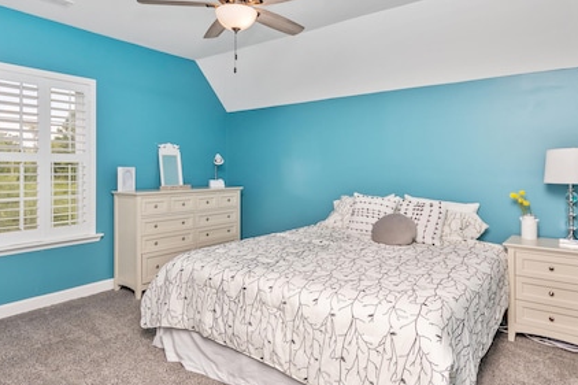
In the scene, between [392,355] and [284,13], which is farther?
[284,13]

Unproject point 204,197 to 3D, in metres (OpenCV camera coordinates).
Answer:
(-0.98, 0.05, 4.39)

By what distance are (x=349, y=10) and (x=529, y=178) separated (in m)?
2.05

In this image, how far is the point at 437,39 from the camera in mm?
3226

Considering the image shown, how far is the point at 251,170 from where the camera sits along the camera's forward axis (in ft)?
16.8

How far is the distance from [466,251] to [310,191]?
2042 mm

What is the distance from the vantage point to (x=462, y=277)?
232 centimetres

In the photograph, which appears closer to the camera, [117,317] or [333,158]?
[117,317]

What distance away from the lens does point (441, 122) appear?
12.0 ft

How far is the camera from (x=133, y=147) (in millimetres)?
4113

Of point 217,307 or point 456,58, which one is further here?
point 456,58

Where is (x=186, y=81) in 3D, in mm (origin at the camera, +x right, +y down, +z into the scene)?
(-1279, -1390, 4641)

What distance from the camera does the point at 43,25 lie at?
330 centimetres

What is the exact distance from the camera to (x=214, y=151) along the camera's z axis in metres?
5.14

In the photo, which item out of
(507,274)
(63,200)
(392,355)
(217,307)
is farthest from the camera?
(63,200)

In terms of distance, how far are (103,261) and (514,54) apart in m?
4.24

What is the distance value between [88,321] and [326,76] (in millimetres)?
3251

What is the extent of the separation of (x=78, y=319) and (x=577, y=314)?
373 centimetres

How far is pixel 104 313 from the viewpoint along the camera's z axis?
336 cm

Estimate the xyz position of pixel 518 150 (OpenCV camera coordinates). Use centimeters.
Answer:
(192, -37, 331)

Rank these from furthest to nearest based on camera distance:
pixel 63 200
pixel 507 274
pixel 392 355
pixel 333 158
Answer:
pixel 333 158, pixel 63 200, pixel 507 274, pixel 392 355

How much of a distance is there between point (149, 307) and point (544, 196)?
319 centimetres

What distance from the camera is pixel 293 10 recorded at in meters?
3.16
